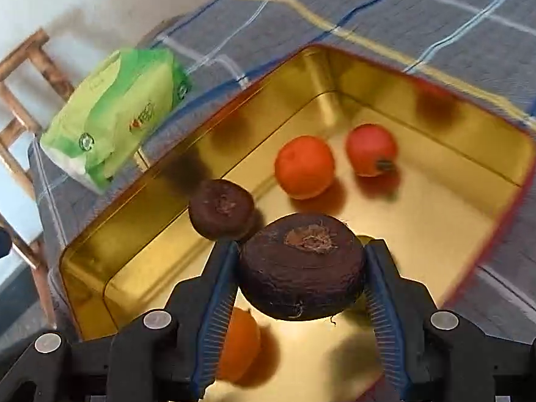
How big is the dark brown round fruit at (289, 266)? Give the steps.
Physical size ~ 3.7 cm
Edge pixels: (240, 266), (363, 266)
Apparent size = 363 - 240 = 123 px
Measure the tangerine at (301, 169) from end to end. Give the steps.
Physical size ~ 3.7 cm
Edge pixels: (277, 181), (332, 154)
Apparent size = sqrt((332 - 277)**2 + (181 - 154)**2) = 61 px
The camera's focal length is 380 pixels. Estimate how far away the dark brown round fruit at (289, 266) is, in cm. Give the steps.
Depth = focal length * physical size / apparent size = 380 * 3.7 / 123 = 11.4 cm
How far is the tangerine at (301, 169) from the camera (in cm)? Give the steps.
Depth = focal length * physical size / apparent size = 380 * 3.7 / 61 = 23.0 cm
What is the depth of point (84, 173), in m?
0.27
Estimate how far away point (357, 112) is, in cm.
27.2
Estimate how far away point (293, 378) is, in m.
0.17
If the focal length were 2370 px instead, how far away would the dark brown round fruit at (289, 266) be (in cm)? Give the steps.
Depth = focal length * physical size / apparent size = 2370 * 3.7 / 123 = 71.3 cm
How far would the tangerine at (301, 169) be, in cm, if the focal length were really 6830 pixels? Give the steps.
Depth = focal length * physical size / apparent size = 6830 * 3.7 / 61 = 414.3 cm
